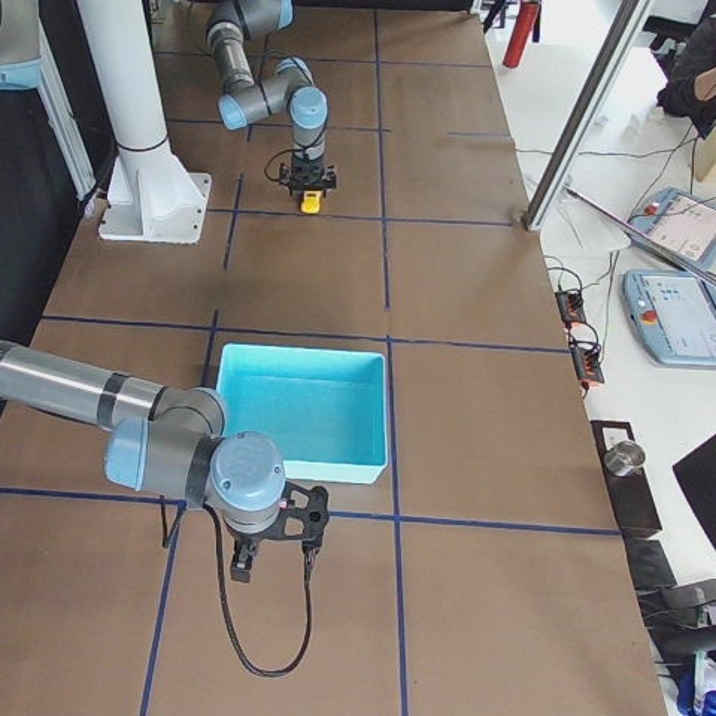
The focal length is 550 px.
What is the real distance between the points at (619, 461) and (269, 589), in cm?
72.4
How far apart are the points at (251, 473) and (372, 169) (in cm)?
125.5
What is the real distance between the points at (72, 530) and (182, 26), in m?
1.891
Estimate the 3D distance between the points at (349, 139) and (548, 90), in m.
0.897
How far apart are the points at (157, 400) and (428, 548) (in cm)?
57.4
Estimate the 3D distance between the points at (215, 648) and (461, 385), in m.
0.692
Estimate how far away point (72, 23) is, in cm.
111.2
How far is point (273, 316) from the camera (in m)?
1.275
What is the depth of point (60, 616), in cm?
91.4
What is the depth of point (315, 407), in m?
1.127
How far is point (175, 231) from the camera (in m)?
1.412
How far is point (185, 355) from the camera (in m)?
1.213
